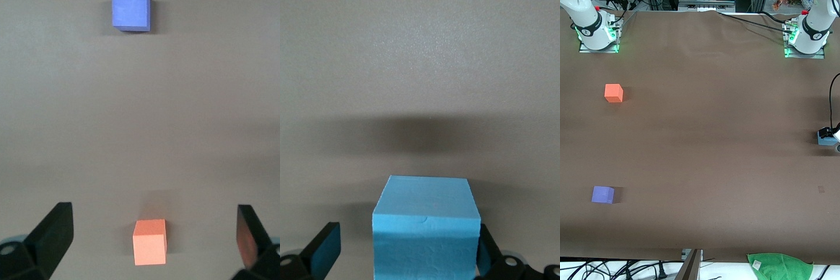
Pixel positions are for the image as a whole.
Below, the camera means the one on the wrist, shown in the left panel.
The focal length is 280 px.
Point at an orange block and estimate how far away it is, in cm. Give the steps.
Location: (150, 242)
Opposite edges: (133, 243), (166, 241)
Span in the image = sqrt((166 - 133)^2 + (243 - 241)^2) = 33 px
Actual span: about 6.5 cm
Depth = focal length * actual span / span in the image = 280 * 6.5 / 33 = 55.2 cm
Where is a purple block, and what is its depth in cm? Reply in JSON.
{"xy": [131, 10], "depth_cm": 47.5}
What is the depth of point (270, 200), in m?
0.587
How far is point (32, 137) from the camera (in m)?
0.567
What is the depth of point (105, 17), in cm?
53.5
